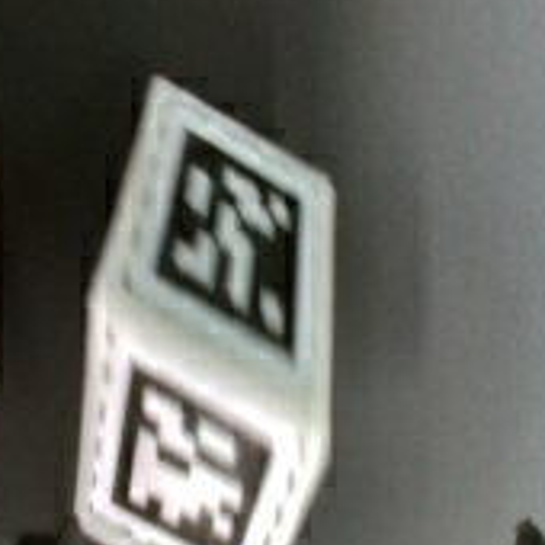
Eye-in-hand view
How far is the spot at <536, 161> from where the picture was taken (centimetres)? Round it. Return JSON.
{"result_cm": 10}

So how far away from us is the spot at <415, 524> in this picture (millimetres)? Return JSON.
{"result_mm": 114}

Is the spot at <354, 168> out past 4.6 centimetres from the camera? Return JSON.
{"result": true}

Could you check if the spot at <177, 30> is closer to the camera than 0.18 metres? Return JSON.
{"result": true}

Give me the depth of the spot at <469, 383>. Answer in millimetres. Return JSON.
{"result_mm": 109}

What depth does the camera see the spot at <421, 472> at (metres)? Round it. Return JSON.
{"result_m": 0.11}

